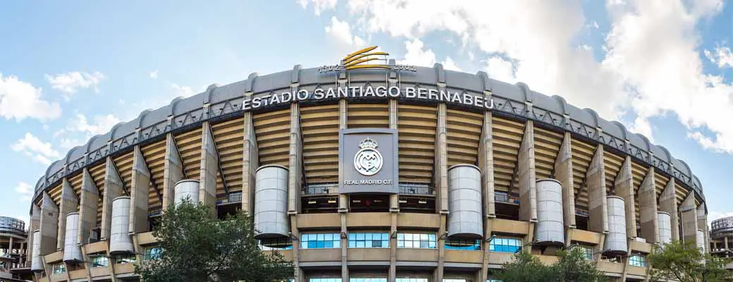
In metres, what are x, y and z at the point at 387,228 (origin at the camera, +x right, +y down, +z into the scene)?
(1.76, 7.45, 61.22)

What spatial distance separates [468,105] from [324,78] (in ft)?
43.4

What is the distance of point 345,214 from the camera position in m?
60.4

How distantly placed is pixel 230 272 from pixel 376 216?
18808 millimetres

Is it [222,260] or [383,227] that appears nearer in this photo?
[222,260]

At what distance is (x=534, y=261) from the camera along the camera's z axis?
55375 mm

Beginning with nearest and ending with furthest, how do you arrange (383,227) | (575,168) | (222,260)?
(222,260), (383,227), (575,168)

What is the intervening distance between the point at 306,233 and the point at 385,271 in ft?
25.0

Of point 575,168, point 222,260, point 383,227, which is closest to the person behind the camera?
point 222,260

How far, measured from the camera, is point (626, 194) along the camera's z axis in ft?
240

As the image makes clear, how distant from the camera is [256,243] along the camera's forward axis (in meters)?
47.2

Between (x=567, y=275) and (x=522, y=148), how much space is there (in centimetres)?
1695

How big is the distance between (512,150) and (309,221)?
2112cm

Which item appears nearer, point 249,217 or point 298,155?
point 249,217

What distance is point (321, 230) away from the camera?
6181 cm

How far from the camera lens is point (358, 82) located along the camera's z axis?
65.2 metres

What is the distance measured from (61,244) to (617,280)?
58.8 metres

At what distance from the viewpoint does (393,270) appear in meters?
60.0

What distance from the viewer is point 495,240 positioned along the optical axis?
63.9m

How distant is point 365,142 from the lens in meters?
62.1

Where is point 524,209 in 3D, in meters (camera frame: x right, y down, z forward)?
(14.32, 6.25, 65.56)

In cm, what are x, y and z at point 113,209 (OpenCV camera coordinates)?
(-2465, 669, 7019)

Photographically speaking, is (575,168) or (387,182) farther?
(575,168)
